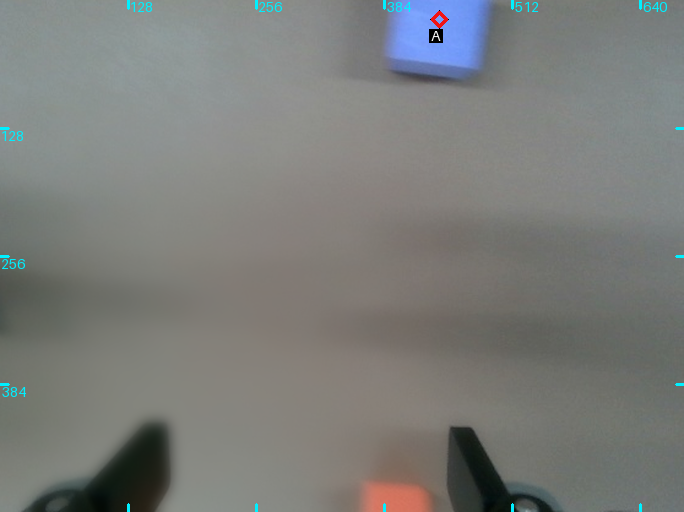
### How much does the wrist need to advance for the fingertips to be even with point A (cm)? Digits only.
17.0

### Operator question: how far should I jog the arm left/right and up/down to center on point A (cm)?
right 7.5, then up 20.2

